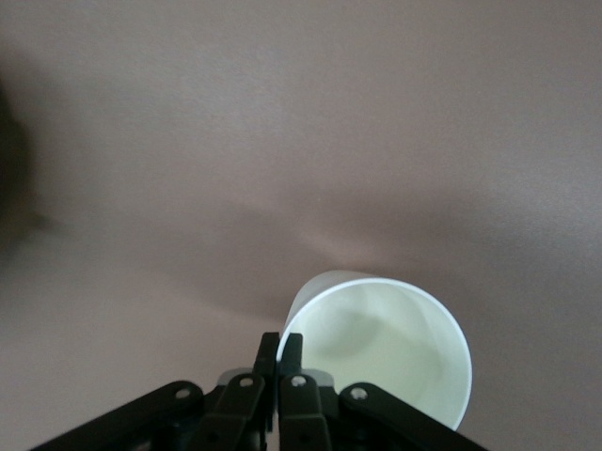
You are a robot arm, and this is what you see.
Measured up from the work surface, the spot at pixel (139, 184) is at 0.000 m.
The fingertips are 0.093 m off the work surface.
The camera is 0.241 m above the work surface.
